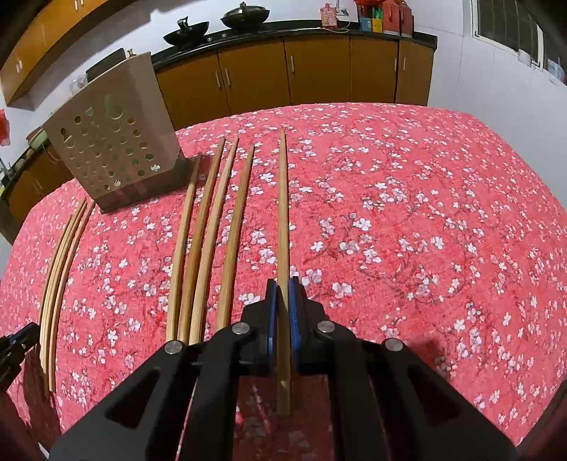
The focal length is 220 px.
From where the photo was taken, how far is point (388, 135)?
236 mm

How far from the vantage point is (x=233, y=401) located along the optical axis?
0.150 feet

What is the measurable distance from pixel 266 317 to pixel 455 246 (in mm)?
147

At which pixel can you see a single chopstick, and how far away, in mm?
(282, 213), 165 mm

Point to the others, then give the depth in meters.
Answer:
[209, 241], 0.153 meters

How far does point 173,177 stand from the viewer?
0.20m

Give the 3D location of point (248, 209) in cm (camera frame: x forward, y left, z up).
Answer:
(17.3, 2.8, 1.7)

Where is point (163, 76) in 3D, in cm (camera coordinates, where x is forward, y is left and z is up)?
(85.9, 67.2, 86.4)

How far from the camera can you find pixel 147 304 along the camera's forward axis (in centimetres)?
12.7

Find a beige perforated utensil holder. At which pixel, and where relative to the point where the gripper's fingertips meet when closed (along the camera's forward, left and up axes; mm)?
(110, 153), offset (21, 166, 110)

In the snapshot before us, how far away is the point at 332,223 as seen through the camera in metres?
0.15

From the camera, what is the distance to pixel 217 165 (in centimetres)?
21.5

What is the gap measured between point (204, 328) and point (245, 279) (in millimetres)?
40

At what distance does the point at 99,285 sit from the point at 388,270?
231 mm

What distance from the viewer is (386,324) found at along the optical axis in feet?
0.35

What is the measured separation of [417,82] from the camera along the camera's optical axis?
112.0 cm

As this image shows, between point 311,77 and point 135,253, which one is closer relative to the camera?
point 135,253

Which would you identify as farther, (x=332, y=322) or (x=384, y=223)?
(x=384, y=223)

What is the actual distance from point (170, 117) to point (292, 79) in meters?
0.76

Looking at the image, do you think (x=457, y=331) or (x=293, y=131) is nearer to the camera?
(x=457, y=331)
